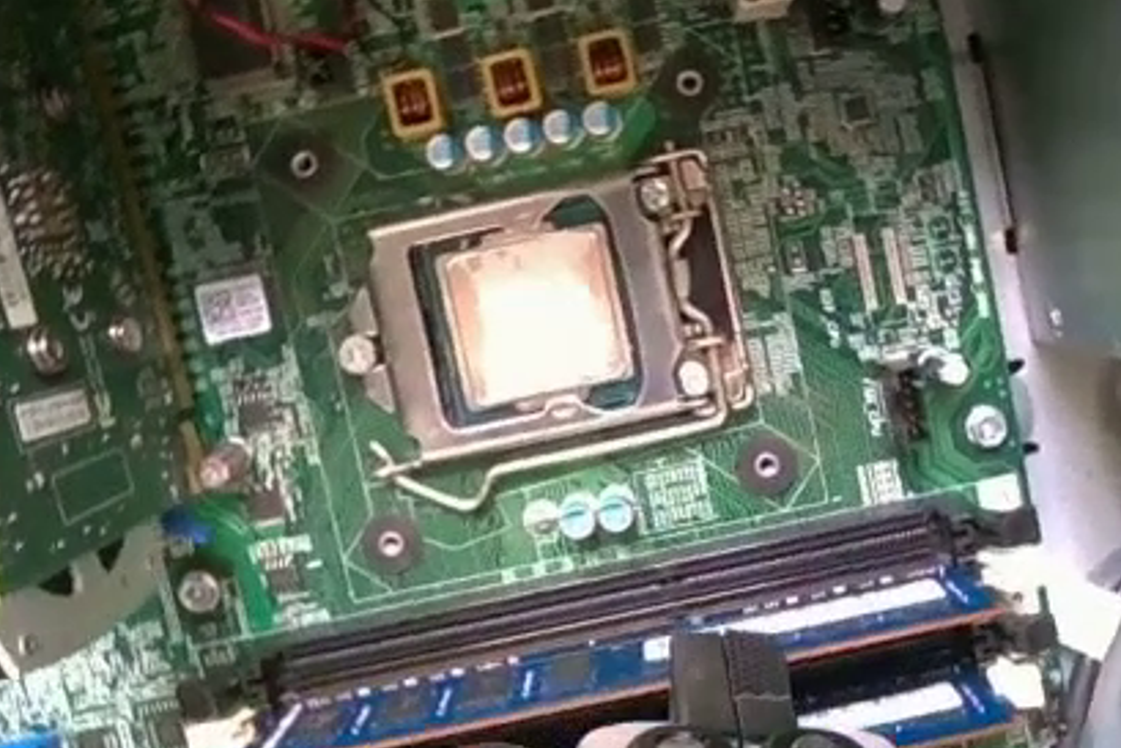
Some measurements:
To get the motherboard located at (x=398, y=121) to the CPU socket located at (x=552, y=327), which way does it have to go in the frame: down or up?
Down.
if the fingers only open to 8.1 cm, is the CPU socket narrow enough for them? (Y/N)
Y.
